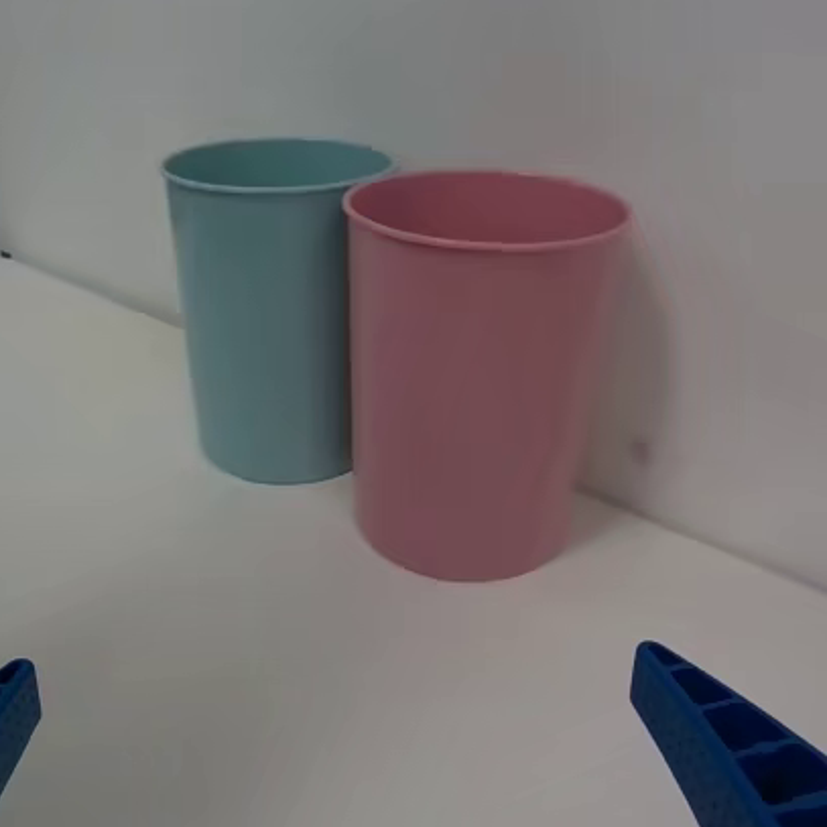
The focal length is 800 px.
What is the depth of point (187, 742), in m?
0.407
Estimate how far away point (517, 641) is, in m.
0.468
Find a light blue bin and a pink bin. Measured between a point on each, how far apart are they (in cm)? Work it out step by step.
Light blue bin: pixel (259, 250), depth ≈ 50.6 cm
Pink bin: pixel (476, 336), depth ≈ 42.1 cm
Gap across the image ≈ 13.9 cm
Depth gap = 50.6 - 42.1 = 8.5 cm
Straight-line distance = sqrt(gap across the image^2 + depth gap^2) = sqrt(13.9^2 + 8.5^2) = 16.3 cm
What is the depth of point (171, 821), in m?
0.369
